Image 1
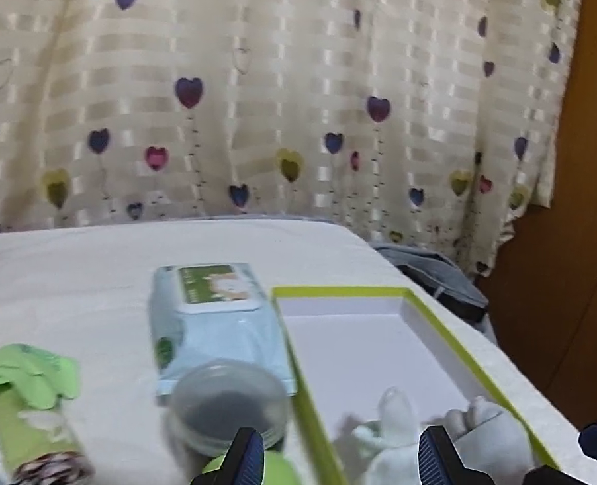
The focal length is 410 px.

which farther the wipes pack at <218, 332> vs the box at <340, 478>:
the wipes pack
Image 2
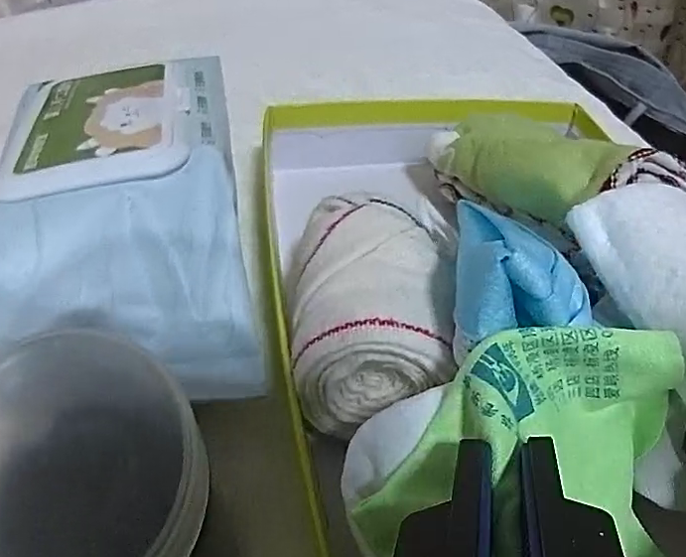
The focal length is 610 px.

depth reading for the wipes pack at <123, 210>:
16 cm
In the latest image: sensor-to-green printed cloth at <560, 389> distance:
12 cm
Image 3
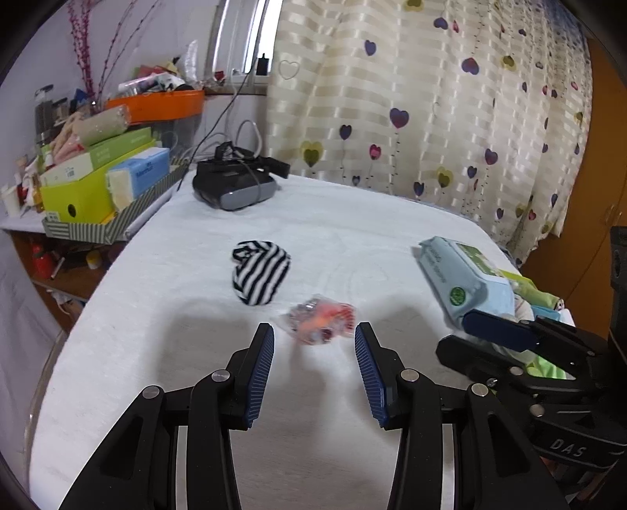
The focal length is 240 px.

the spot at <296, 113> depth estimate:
52 cm
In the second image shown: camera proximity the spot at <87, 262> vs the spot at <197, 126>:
the spot at <87, 262>
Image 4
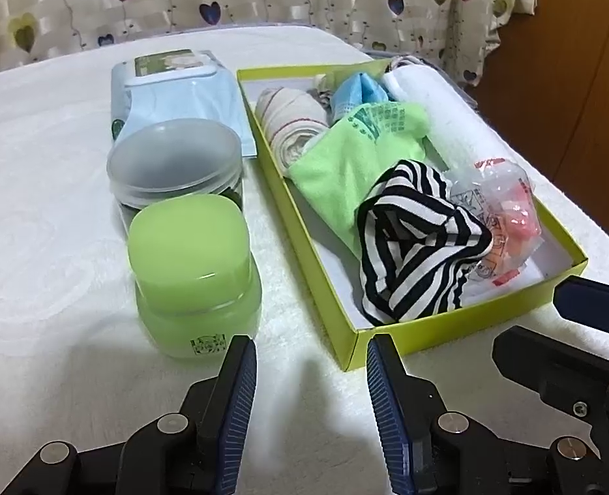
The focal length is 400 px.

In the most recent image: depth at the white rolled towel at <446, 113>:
22 cm
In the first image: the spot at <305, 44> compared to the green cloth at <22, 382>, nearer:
the green cloth at <22, 382>
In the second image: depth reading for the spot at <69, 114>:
19 cm
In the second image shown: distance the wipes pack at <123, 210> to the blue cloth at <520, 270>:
11 cm
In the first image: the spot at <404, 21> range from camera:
82 cm
